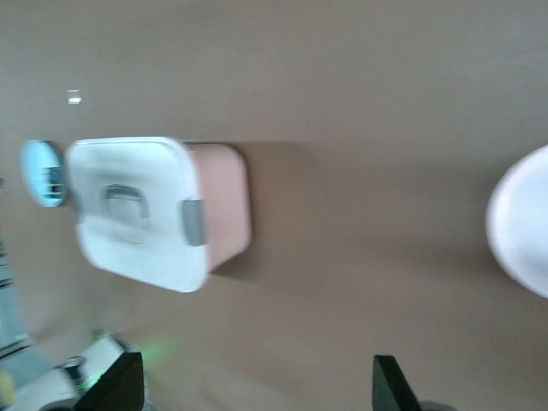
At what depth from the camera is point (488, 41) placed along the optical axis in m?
0.424

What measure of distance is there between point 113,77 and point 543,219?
0.809m

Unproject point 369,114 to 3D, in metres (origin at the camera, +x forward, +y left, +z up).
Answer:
(0.522, -0.127, 0.121)

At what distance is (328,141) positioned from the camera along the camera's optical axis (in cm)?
56.7

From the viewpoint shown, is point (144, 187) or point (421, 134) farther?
point (144, 187)

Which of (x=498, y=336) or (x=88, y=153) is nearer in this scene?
(x=498, y=336)

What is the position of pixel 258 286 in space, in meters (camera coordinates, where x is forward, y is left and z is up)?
(0.712, 0.028, -0.148)

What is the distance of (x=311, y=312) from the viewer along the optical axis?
0.652 metres

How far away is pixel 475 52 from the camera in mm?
434

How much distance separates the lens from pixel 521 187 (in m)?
0.425

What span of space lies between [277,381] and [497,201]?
20.39 inches

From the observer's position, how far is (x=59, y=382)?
969mm

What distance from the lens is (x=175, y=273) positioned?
1.968 feet

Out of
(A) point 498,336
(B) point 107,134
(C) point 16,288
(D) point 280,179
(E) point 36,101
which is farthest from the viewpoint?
(C) point 16,288

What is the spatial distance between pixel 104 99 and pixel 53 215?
460 millimetres

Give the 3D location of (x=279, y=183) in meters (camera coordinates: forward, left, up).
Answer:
(0.634, -0.009, 0.035)

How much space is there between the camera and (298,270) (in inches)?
25.53

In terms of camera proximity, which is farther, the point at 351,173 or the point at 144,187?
the point at 144,187

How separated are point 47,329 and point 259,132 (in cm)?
119.7

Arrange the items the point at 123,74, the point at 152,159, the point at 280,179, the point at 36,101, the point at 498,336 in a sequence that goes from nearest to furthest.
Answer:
the point at 498,336, the point at 152,159, the point at 280,179, the point at 123,74, the point at 36,101

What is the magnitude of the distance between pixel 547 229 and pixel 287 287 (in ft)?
1.289

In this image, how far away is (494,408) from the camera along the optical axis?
19.58 inches

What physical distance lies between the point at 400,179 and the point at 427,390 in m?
0.311
